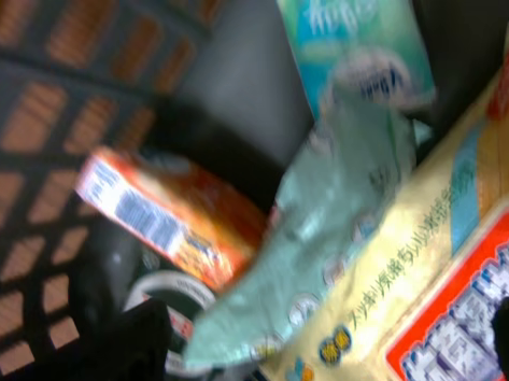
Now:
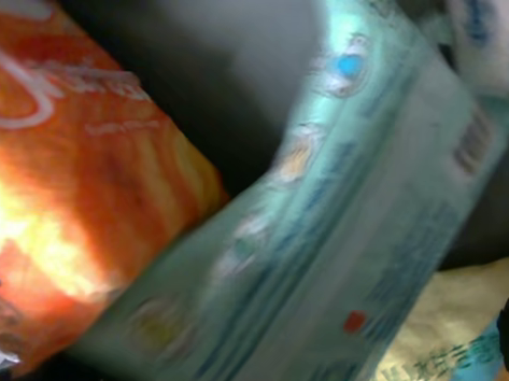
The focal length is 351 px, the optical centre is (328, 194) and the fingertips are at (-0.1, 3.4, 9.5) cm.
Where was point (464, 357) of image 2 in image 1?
[452, 194]
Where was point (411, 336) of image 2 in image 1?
[412, 206]
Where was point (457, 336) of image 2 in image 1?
[439, 186]
